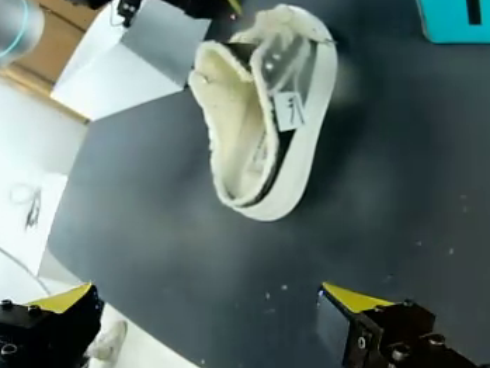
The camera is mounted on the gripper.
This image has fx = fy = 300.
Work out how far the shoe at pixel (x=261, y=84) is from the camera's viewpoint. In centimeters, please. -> Around 22.9 centimeters.
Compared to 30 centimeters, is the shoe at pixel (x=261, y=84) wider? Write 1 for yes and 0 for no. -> 0
